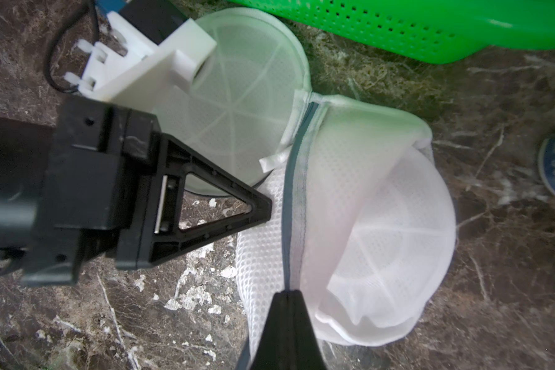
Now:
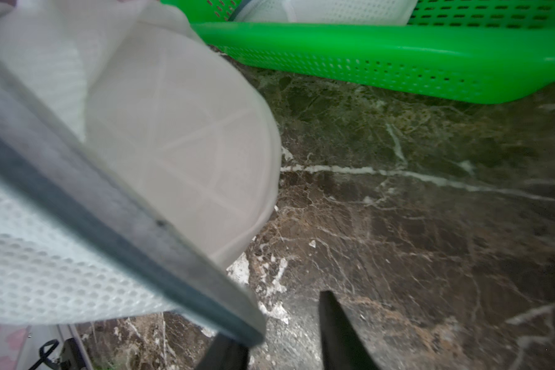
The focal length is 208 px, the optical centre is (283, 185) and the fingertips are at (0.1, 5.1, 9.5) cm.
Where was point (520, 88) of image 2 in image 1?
[463, 51]
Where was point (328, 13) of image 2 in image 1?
out of view
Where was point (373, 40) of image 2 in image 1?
out of view
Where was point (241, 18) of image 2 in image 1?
out of view
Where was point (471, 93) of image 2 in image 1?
[427, 52]
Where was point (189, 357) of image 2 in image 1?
[153, 334]
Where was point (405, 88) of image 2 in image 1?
[369, 40]
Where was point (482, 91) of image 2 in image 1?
[437, 51]
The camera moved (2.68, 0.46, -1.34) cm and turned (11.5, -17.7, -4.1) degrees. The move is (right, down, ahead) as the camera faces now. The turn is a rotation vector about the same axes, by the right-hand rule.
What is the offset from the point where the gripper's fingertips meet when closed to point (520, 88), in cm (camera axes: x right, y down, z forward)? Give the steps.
Same point in image 1: (463, 51)
Lens distortion: small
Without the rotation = (463, 51) rotated by (-11.5, 17.7, 4.1) degrees = (596, 82)
Disparity in x = 596 - 520 = 76 px
Pixels from centre = 596 - 283 = 313 px
Depth = (focal length × move right - pixels from centre × move ahead) / disparity = (208 × 2.68 - 313 × (-1.34)) / 76 = (557.44 - (-419.42)) / 76 = 976.86 / 76 = 12.9 cm
Right of the camera ≈ 14.7 cm
Down from the camera ≈ -5.6 cm
From the fingertips = (right, down, depth) - fingertips = (14.7, -5.6, 12.9) - (0.1, 5.1, 9.5) = (14.6, -10.7, 3.4) cm
Would the fingertips close on that exact spot? no
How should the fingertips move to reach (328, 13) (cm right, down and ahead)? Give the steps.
Same point in image 1: out of view, so can't triangulate
Estimated depth ≈ 18.4 cm
Right of the camera ≈ 4.1 cm
Down from the camera ≈ -14.2 cm
From the fingertips = (right, down, depth) - fingertips = (4.1, -14.2, 18.4) - (0.1, 5.1, 9.5) = (4.0, -19.3, 8.9) cm
Would the fingertips close on that exact spot? no
